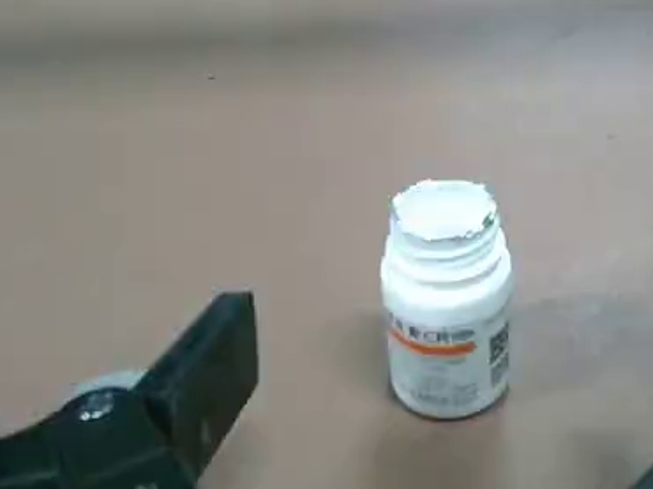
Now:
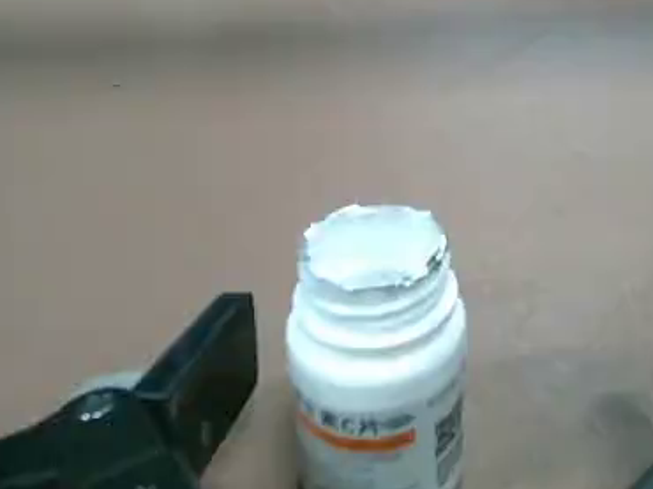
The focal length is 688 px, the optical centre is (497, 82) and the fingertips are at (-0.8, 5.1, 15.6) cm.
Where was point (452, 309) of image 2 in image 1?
[501, 257]
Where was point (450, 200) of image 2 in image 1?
[496, 180]
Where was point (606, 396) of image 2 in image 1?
[625, 332]
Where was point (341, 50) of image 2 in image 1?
[394, 42]
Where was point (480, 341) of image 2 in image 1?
[523, 287]
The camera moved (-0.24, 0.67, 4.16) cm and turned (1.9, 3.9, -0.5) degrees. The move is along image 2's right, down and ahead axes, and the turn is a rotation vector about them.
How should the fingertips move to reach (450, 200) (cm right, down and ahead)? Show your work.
In image 1: (496, 180)
Lens distortion: small
Corrected for the turn = (496, 180) rotated by (-1.9, -3.9, 0.5) degrees = (448, 203)
Shift in y = 203 - 200 = 3 px, too small to triangulate
Depth by eye ≈ 24.4 cm
Right of the camera = (x - centre x) · depth / focal length = (450 - 497) · 24.4 / 688 = -1.7 cm
Down from the camera = (y - centre y) · depth / focal length = (200 - 82) · 24.4 / 688 = 4.2 cm
From the fingertips = (right, down, depth) - fingertips = (-1.7, 4.2, 24.4) - (-0.8, 5.1, 15.6) = (-0.9, -0.9, 8.8) cm
Between the fingers? no
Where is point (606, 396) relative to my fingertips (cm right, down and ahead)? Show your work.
In image 1: (625, 332)
Lens distortion: small
Corrected for the turn = (625, 332) rotated by (-1.9, -3.9, 0.5) degrees = (576, 356)
Shift in y = 356 - 396 = -40 px
Pixels from centre = 356 - 82 = 274 px
Depth = (focal length · move down - pixels from centre · move ahead) / shift = (688 · 0.67 - 274 · 4.16) / (-40) = (460.96 - 1139.84) / (-40) = -678.88 / (-40) = 17.0 cm
Right of the camera = (x - centre x) · depth / focal length = (606 - 497) · 17.0 / 688 = 2.7 cm
Down from the camera = (y - centre y) · depth / focal length = (396 - 82) · 17.0 / 688 = 7.8 cm
From the fingertips = (right, down, depth) - fingertips = (2.7, 7.8, 17.0) - (-0.8, 5.1, 15.6) = (3.5, 2.7, 1.4) cm
Between the fingers? no
